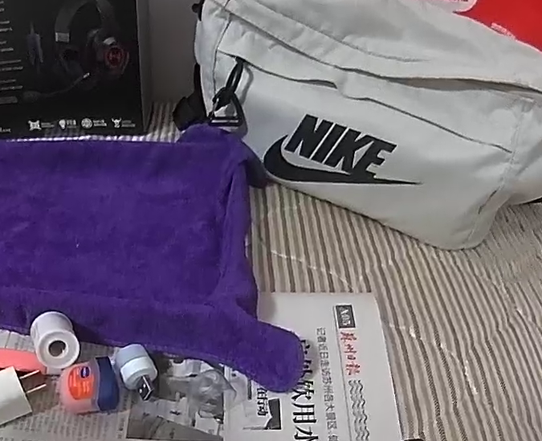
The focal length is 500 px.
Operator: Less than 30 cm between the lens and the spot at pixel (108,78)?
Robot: No.
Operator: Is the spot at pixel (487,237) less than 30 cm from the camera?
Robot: No.
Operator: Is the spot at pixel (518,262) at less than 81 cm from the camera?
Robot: Yes.
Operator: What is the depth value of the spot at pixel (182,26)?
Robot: 56.6 cm.
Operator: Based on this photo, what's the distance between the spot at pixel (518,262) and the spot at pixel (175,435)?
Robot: 36.8 cm.
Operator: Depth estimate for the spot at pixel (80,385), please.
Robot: 27.3 cm.
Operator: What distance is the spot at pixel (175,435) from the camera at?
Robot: 27.6 cm.
